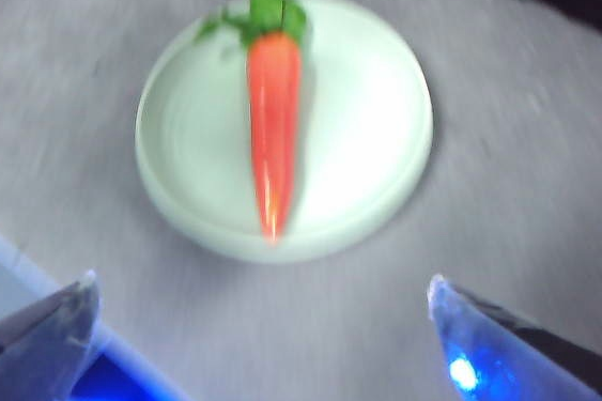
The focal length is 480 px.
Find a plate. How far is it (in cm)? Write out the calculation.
Location: (365, 120)
Edge pixels: (140, 172), (426, 89)
Size in the image = √((426 - 140)² + (172 - 89)²) = 298 px
Real size ≈ 19.8 cm
Distance from the camera = focal length · real size / size in the image = 480 · 19.8 / 298 = 31.9 cm
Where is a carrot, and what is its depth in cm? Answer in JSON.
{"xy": [273, 27], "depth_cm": 34.2}
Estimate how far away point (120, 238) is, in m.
0.334
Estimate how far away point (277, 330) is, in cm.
30.1
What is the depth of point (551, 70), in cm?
33.6
